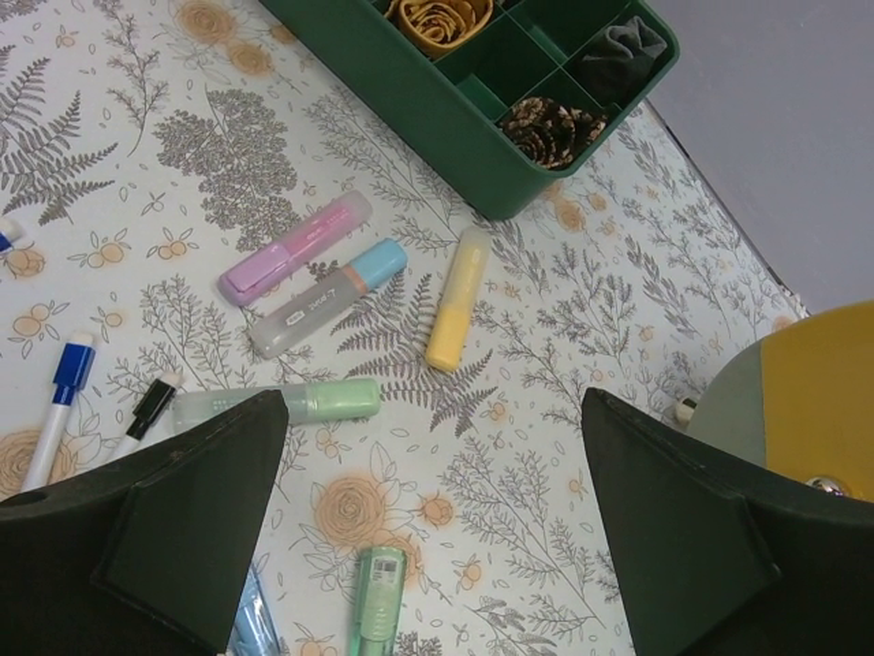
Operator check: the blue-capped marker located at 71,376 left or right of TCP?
Left
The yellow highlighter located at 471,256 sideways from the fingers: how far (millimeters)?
Right by 26 millimeters
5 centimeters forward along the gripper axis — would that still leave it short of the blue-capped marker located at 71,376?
Yes
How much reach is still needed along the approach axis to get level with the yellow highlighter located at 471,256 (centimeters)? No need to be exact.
~22 centimeters
